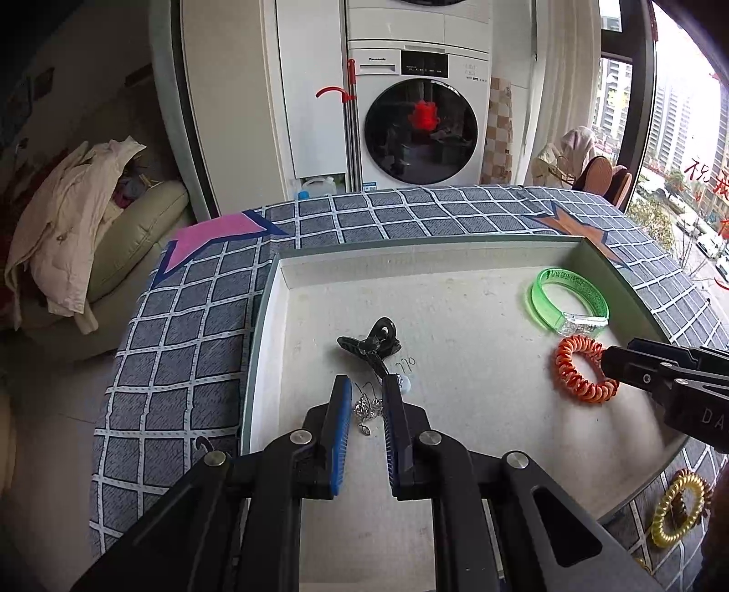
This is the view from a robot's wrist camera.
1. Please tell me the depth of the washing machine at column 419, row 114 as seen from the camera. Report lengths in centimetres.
92.5 centimetres
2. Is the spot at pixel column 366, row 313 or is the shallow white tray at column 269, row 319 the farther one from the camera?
The spot at pixel column 366, row 313
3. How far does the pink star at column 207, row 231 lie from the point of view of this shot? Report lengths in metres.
0.308 metres
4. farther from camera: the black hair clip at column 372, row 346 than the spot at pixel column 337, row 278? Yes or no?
No
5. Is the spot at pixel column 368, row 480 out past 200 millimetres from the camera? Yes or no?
No
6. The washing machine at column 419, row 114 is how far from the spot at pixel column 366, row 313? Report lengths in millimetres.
1104 millimetres
